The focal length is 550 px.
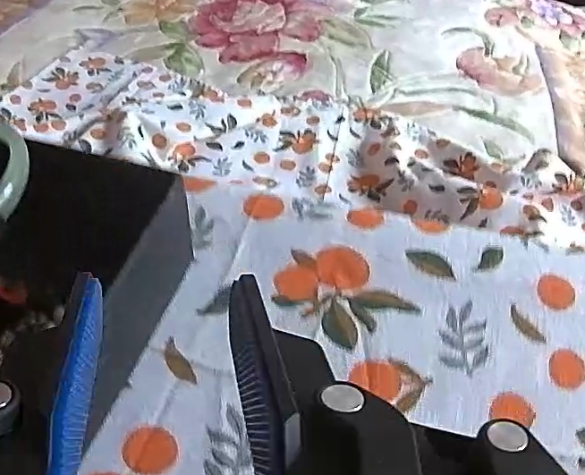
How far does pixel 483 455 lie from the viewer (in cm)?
7.8

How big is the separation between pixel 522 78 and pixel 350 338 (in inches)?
31.69

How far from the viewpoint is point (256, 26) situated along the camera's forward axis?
3.190 ft

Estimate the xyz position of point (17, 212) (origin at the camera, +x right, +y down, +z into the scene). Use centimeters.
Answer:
(-13.7, -1.0, 25.3)

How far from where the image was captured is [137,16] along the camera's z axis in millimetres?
994

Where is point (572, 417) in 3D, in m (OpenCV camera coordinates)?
(0.123, 0.079, 0.207)

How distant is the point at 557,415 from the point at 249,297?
0.167 meters

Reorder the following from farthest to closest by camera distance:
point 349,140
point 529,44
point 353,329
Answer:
point 529,44 → point 349,140 → point 353,329

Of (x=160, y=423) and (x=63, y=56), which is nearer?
(x=160, y=423)

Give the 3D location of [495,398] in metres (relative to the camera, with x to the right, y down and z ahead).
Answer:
(0.088, 0.068, 0.215)

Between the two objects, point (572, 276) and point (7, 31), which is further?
point (7, 31)

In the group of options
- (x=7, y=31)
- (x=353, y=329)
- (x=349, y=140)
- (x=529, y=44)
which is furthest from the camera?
(x=529, y=44)

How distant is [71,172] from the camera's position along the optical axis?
230mm

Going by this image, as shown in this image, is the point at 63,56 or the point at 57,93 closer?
the point at 57,93

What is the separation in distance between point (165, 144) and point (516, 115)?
53.6 cm

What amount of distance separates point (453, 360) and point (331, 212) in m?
0.099

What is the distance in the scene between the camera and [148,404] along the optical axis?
0.209m

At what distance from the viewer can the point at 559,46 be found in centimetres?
96.1

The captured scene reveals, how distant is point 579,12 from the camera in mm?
1061

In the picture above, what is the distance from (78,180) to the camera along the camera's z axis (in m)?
0.231

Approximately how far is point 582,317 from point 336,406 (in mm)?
207

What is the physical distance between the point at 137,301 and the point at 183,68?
751mm

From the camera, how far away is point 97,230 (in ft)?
0.797
